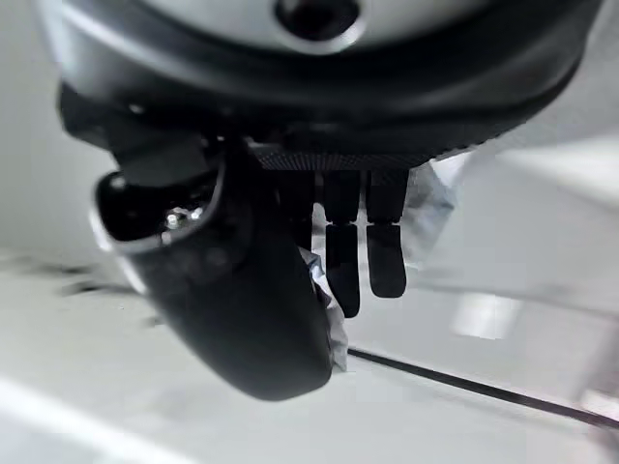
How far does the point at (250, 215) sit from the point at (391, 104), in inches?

~1.5 inches

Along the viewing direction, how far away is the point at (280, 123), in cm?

~5.8 centimetres

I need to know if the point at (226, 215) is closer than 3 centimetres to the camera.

No

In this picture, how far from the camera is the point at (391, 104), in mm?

~56 millimetres

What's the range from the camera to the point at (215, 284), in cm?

~7.3 centimetres

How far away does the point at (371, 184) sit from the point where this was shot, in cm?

~11.3 centimetres

